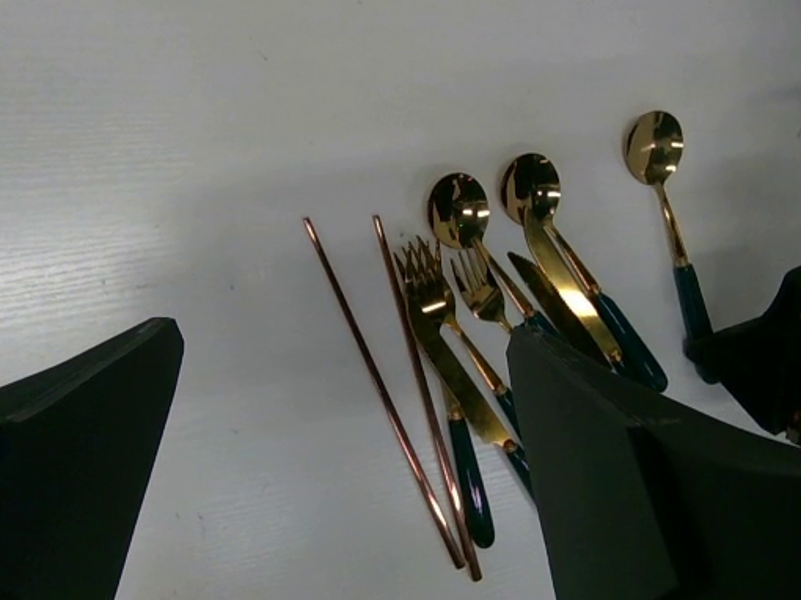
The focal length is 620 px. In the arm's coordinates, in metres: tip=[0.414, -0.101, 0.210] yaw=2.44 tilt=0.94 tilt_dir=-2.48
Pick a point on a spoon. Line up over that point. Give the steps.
Spoon: pixel (530, 170)
Spot straight below the gripper: (255, 306)
Gap right in the image ≈ 0.157 m
Gap up in the image ≈ 0.082 m
Image right, in the arm's axes = (cos(yaw), sin(yaw)) = (cos(2.44), sin(2.44)) = (-0.764, 0.645)
Image up, in the arm's axes = (-sin(yaw), cos(yaw)) = (-0.645, -0.764)
Move = gap right · image right + gap up · image up = 0.157 · (-0.764, 0.645) + 0.082 · (-0.645, -0.764) = (-0.173, 0.039) m
Target = tip + move = (0.414, -0.101) + (-0.173, 0.039) = (0.241, -0.062) m
Length of the move = √((-0.173)² + 0.039²) = 0.177 m
Already lined up (within 0.02 m)? 0.177 ≥ 0.02, so no
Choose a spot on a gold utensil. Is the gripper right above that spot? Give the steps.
Gold utensil: pixel (435, 511)
Spot straight below the gripper: (255, 306)
Gap right in the image ≈ 0.108 m
Gap up in the image ≈ -0.121 m
Image right, in the arm's axes = (cos(yaw), sin(yaw)) = (cos(2.44), sin(2.44)) = (-0.764, 0.645)
Image up, in the arm's axes = (-sin(yaw), cos(yaw)) = (-0.645, -0.764)
Move = gap right · image right + gap up · image up = 0.108 · (-0.764, 0.645) + (-0.121) · (-0.645, -0.764) = (-0.004, 0.162) m
Target = tip + move = (0.414, -0.101) + (-0.004, 0.162) = (0.410, 0.061) m
Length of the move = √((-0.004)² + 0.162²) = 0.162 m
Lined up (within 0.02 m)? 0.162 ≥ 0.02, so no
